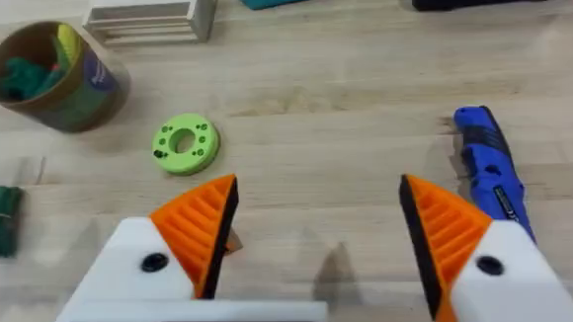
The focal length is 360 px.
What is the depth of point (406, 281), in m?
0.408
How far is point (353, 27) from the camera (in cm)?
55.2
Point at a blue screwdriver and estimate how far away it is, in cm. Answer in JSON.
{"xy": [487, 167], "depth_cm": 41.1}
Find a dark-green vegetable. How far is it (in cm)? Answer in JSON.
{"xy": [5, 221], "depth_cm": 48.6}
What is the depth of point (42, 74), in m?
0.507
